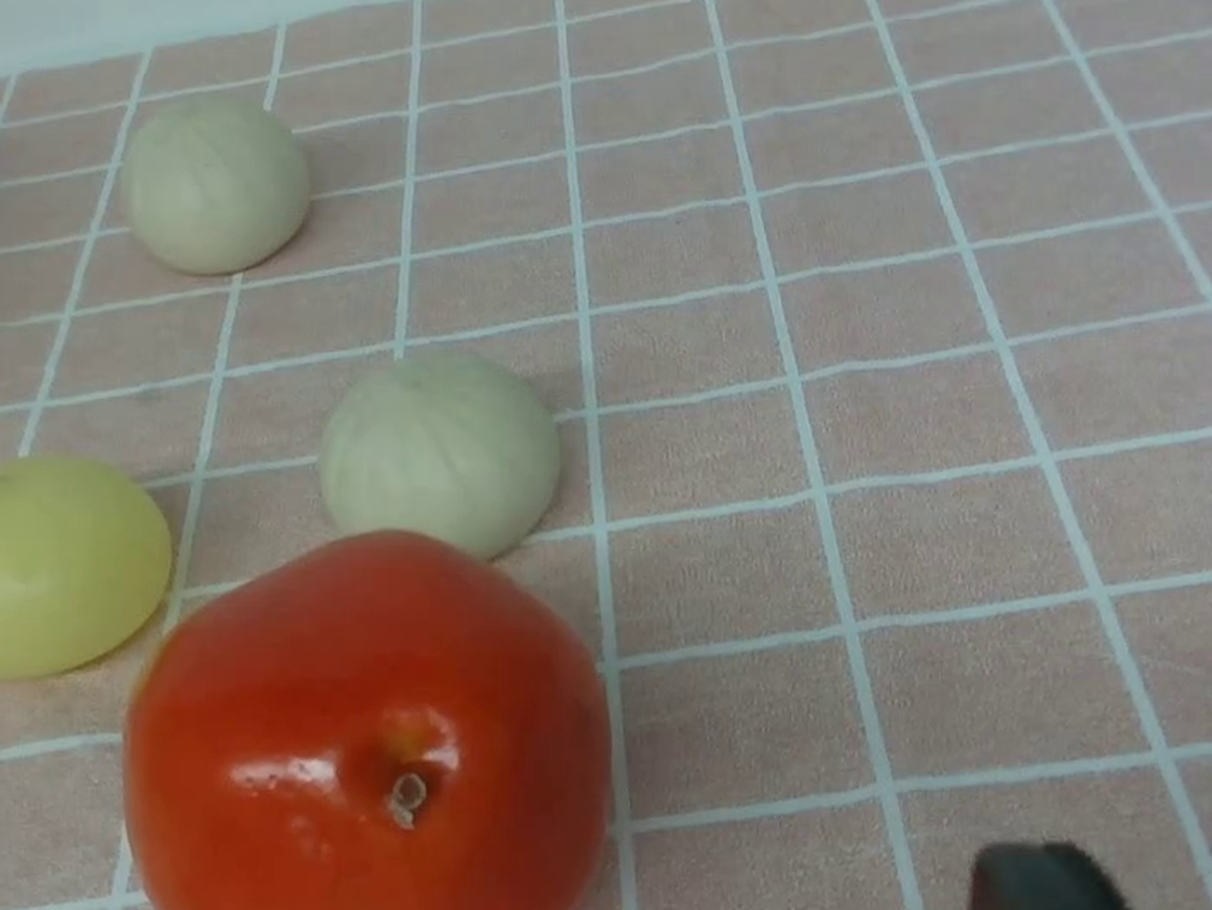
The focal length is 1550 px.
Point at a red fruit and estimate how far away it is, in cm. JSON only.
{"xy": [369, 768], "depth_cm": 22.1}
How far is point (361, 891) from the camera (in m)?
0.22
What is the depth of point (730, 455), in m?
0.35
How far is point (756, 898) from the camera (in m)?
0.27
